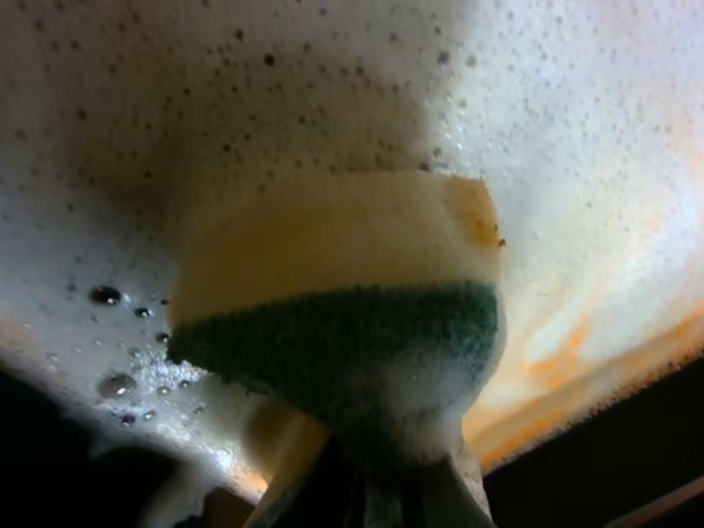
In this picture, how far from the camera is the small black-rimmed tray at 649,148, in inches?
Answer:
3.9
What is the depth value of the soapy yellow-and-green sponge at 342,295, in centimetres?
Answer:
7.0
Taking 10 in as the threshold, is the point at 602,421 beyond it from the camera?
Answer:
No
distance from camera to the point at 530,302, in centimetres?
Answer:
11.9
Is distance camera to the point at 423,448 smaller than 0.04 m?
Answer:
No
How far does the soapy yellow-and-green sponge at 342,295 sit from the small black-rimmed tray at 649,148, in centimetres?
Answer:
7.8
